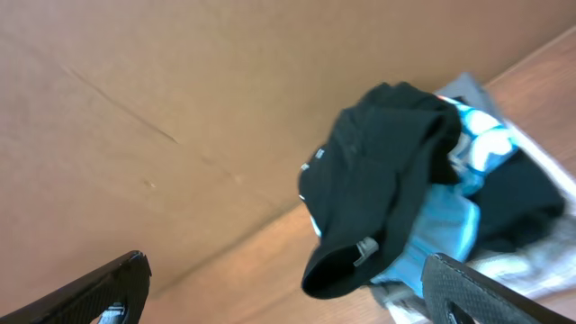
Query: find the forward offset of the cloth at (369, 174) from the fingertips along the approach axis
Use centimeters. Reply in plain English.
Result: The along-axis distance from the fingertips to the cloth at (369, 174) works out to 17.3 cm.
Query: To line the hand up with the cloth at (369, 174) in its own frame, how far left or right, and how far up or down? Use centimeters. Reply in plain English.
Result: In gripper coordinates, pointing the fingers straight at the cloth at (369, 174) calls for a shift of 7.8 cm to the right and 5.4 cm down.
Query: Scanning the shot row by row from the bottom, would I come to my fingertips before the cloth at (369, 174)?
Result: Yes.
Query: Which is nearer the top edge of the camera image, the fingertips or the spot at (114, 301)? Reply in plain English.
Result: The fingertips are nearer the top of the camera image than the spot at (114, 301).
